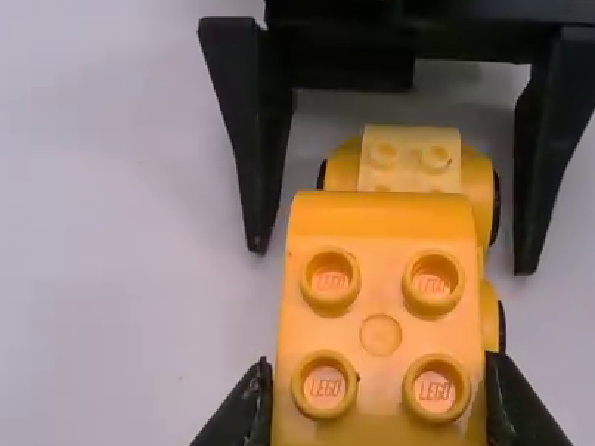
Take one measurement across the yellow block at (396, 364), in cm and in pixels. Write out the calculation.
True size ≈ 3.1 cm
Edges: (277, 362), (483, 367)
Size in pixels = sqrt((483 - 277)^2 + (367 - 362)^2) = 206 px
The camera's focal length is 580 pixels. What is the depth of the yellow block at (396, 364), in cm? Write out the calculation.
Depth = focal length * true size / size in pixels = 580 * 3.1 / 206 = 8.7 cm
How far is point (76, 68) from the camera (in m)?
0.27
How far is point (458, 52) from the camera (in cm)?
20.2
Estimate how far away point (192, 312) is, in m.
0.20
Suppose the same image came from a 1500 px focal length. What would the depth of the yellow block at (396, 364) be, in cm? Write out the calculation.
Depth = focal length * true size / size in pixels = 1500 * 3.1 / 206 = 22.6 cm
